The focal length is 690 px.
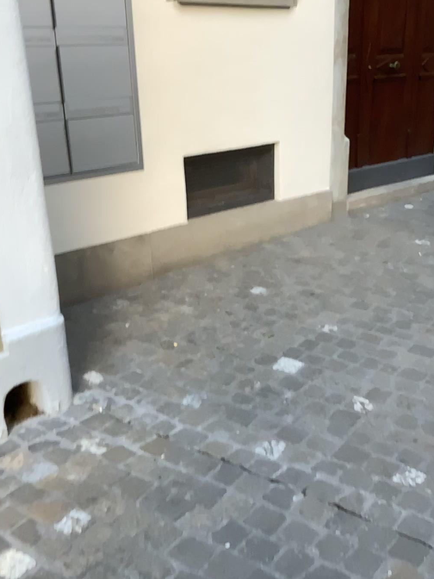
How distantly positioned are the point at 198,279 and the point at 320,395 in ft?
4.57

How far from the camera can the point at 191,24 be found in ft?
12.1

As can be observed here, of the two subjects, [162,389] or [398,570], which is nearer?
[398,570]

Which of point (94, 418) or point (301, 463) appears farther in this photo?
point (94, 418)

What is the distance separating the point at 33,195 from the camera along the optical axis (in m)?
2.38

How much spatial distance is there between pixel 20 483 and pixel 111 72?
6.86ft

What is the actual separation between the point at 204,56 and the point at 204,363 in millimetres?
1811

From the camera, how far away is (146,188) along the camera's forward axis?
3704mm

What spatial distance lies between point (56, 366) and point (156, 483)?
626 mm

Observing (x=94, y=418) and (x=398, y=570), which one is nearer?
(x=398, y=570)

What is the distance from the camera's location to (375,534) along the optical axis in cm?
187

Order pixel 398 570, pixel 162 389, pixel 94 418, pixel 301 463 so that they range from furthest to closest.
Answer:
pixel 162 389
pixel 94 418
pixel 301 463
pixel 398 570

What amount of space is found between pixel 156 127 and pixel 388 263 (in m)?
1.53

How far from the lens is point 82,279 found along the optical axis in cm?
353

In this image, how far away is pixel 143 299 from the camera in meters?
3.59

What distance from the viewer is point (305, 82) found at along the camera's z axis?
14.5 ft

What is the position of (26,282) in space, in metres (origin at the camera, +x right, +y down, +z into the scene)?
(-0.64, -0.02, 2.38)

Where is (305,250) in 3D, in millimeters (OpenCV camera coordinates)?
(548, -242, 4291)

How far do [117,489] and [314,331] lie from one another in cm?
136

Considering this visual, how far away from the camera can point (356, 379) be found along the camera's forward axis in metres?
2.72

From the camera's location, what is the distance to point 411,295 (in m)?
3.53

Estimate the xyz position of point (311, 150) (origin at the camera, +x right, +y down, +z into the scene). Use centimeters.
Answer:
(63, -92, 459)

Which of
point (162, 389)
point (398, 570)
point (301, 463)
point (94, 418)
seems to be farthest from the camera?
point (162, 389)
